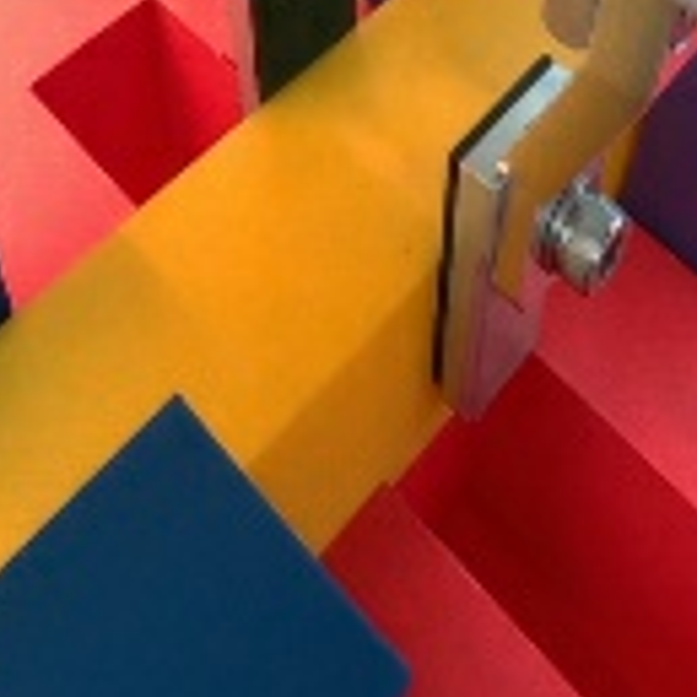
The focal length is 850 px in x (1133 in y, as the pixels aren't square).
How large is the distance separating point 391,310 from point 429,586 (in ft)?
0.117

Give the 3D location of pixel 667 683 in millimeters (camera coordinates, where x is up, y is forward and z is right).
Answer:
(-50, 163, 63)

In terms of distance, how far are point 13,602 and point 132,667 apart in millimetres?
11

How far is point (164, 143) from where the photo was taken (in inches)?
8.72

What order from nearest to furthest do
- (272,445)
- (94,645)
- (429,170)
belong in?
1. (94,645)
2. (272,445)
3. (429,170)

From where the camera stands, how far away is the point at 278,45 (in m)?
0.136

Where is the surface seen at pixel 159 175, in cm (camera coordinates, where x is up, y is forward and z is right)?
(3.4, 22.6, -5.0)

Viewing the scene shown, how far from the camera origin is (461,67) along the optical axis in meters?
0.142

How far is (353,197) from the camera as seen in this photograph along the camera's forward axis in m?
0.127

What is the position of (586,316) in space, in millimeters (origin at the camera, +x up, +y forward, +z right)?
(4, 158, 44)

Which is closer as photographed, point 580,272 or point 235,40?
point 580,272

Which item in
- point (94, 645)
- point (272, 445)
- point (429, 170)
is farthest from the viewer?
point (429, 170)

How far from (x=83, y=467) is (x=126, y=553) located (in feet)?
0.105

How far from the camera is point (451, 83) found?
0.458ft

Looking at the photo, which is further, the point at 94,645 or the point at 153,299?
the point at 153,299

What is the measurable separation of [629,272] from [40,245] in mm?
112

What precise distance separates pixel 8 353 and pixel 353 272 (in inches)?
1.85

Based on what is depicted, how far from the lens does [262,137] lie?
132 mm

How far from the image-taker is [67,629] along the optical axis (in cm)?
6.9

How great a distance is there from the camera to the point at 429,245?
4.79 inches

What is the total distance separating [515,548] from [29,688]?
0.430 feet

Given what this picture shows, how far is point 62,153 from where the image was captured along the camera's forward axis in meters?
0.173
